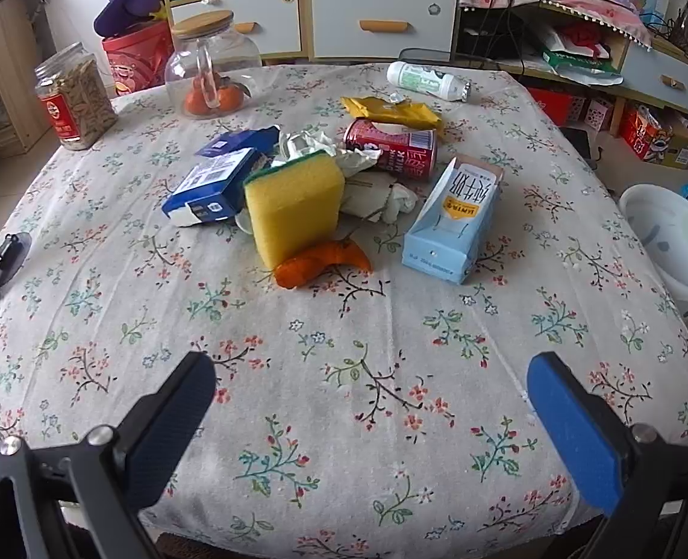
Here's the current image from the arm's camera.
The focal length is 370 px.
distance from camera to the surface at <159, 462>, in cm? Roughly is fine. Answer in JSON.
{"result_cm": 8}
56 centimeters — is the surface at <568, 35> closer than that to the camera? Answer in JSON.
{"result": false}
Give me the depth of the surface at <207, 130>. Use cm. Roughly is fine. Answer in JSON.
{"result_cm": 41}
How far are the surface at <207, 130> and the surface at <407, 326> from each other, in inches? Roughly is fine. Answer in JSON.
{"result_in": 13}
